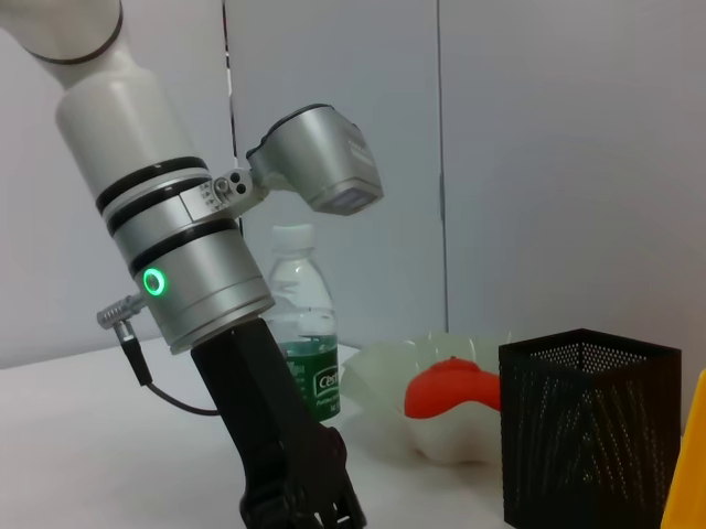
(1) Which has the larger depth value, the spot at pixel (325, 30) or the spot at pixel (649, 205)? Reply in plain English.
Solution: Checking the spot at pixel (325, 30) against the spot at pixel (649, 205), the farther from the camera turns out to be the spot at pixel (325, 30).
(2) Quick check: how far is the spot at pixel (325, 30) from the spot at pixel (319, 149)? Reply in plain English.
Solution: The real-world distance between the spot at pixel (325, 30) and the spot at pixel (319, 149) is approximately 0.532 metres.
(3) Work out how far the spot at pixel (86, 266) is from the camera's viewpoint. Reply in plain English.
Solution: The spot at pixel (86, 266) appears at a camera distance of 0.880 metres.
